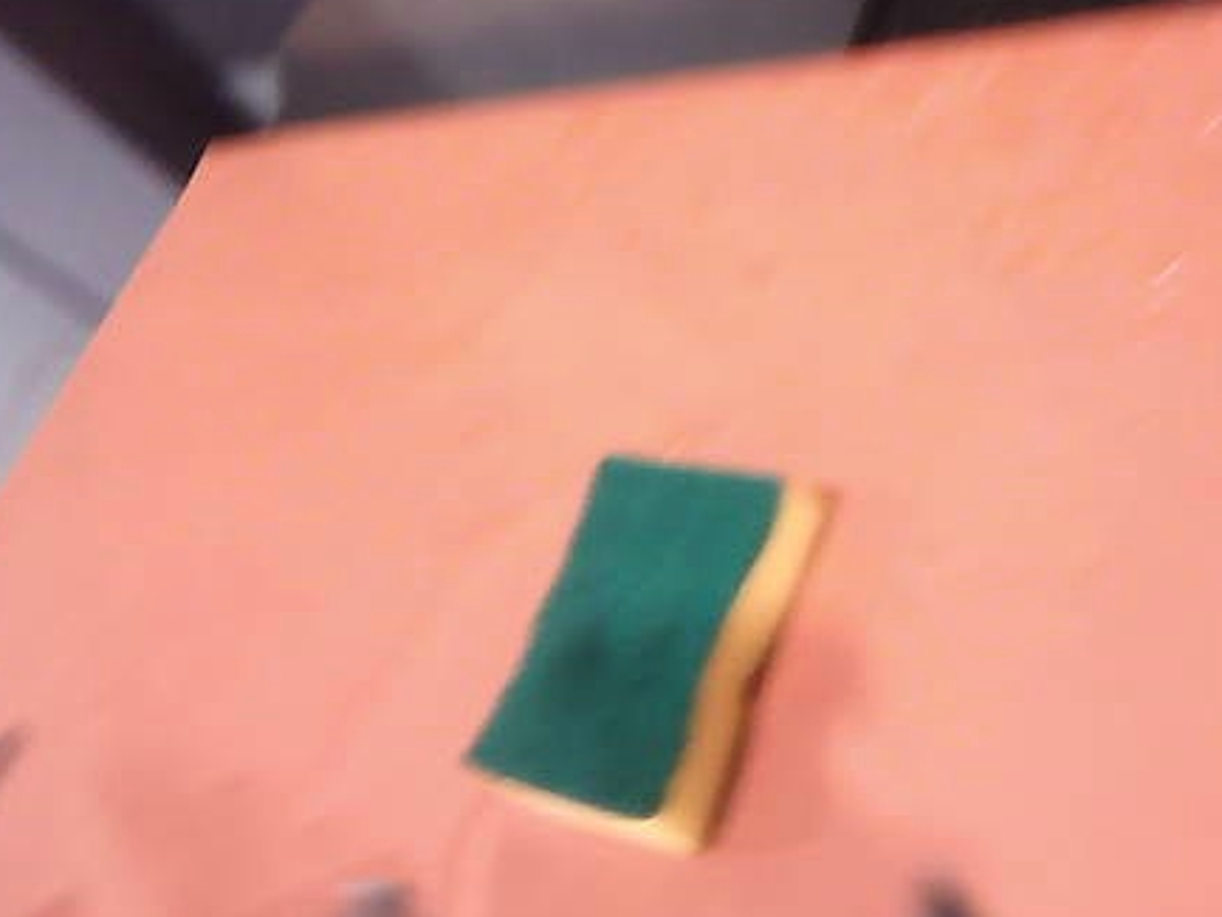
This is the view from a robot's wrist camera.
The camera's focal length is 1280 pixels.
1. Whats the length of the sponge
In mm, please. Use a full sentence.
Measured end to end, the sponge is approximately 102mm.
